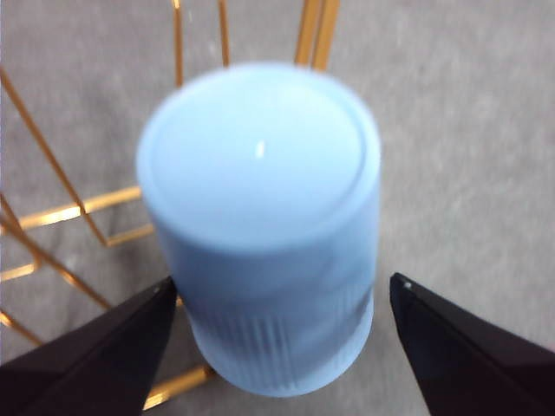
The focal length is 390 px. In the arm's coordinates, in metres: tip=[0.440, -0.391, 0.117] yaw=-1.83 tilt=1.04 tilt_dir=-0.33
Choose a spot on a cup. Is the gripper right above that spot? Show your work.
Cup: at (260, 217)
Where the gripper would land: (283, 288)
Gap right in the image ≈ -0.010 m
Gap up in the image ≈ -0.011 m, after correcting for the viewing angle (in raw pixels, the point is above the landing spot)
Image right, in the arm's axes = (cos(yaw), sin(yaw)) = (cos(-1.83), sin(-1.83)) = (-0.256, -0.967)
Image up, in the arm's axes = (-sin(yaw), cos(yaw)) = (0.967, -0.256)
Move = gap right × image right + gap up × image up = -0.010 × (-0.256, -0.967) + (-0.011) × (0.967, -0.256) = (-0.008, 0.012) m
Target = tip + move = (0.440, -0.391) + (-0.008, 0.012) = (0.432, -0.379) m
Distance to move = √((-0.008)² + 0.012²) = 0.014 m
Lined up (within 0.02 m)? 0.014 < 0.02, so yes
